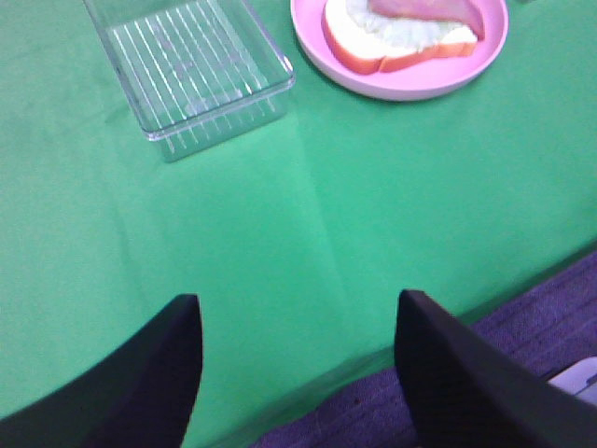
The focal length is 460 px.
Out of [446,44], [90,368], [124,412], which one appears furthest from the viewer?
[446,44]

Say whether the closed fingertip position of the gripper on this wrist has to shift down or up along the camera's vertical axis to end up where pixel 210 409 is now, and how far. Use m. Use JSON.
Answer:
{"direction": "down", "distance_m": 0.108}

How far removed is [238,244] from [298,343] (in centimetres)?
9.0

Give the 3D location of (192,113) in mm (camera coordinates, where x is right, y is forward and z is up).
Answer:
(-96, 426, 83)

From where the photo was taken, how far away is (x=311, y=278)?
35.9 cm

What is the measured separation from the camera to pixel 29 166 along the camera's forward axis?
39.6 centimetres

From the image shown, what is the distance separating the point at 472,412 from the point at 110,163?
0.381m

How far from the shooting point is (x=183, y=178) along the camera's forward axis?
15.55 inches

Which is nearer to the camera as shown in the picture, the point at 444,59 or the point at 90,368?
the point at 90,368

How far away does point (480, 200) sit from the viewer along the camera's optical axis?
39.5 cm

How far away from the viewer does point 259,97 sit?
0.381 m

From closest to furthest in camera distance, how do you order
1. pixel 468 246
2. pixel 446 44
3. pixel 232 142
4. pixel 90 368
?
1. pixel 90 368
2. pixel 468 246
3. pixel 232 142
4. pixel 446 44

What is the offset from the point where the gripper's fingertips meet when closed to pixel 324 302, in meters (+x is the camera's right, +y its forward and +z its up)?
(0.021, 0.230, -0.044)

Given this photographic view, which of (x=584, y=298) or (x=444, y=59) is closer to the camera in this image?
(x=444, y=59)

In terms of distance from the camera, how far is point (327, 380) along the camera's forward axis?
0.338 metres

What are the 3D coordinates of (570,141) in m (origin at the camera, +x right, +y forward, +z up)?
(0.251, 0.425, 0.057)

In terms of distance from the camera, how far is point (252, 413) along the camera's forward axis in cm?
32.0

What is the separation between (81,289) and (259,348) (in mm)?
142

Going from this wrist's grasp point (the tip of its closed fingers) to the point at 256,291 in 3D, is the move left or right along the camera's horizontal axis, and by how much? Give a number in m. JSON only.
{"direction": "left", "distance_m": 0.031}

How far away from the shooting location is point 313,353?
33.5cm

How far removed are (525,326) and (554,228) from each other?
2.388 feet

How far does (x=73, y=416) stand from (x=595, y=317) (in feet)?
3.946

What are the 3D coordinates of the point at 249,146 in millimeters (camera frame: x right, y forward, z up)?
(-42, 412, 52)

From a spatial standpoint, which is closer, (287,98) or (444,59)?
(287,98)

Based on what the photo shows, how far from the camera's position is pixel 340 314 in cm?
34.8

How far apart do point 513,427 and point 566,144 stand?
429 millimetres

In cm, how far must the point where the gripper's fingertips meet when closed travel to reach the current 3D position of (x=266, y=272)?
24.2
